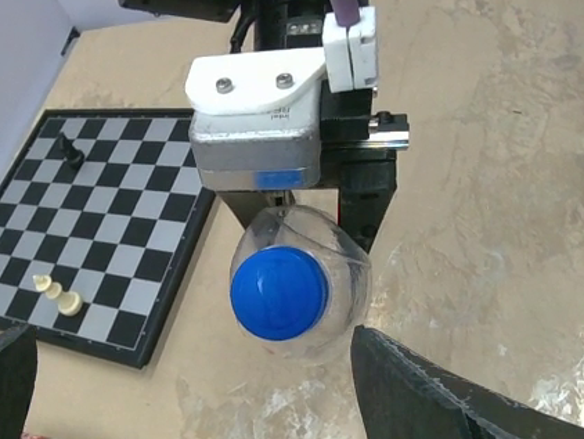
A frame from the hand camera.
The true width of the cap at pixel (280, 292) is 31 mm.
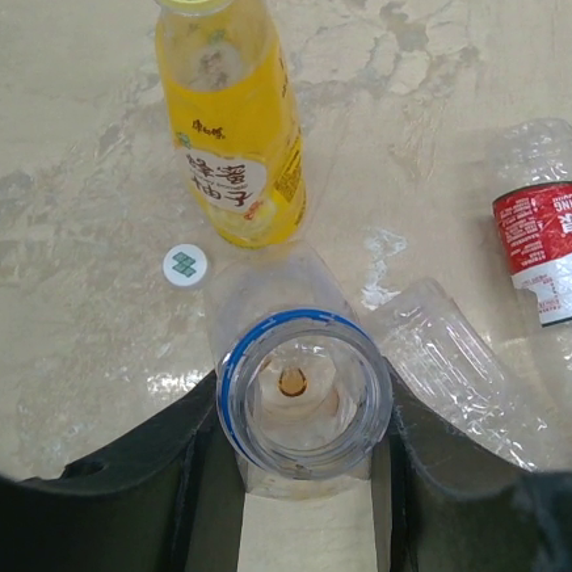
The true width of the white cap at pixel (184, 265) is 29 mm.
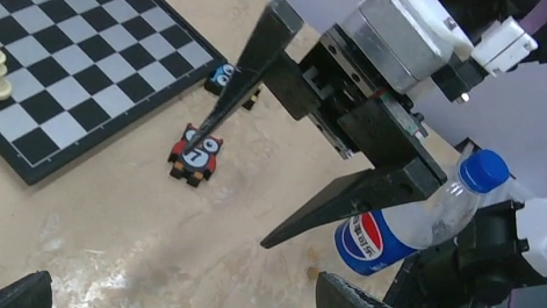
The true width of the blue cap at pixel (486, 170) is 34 mm.
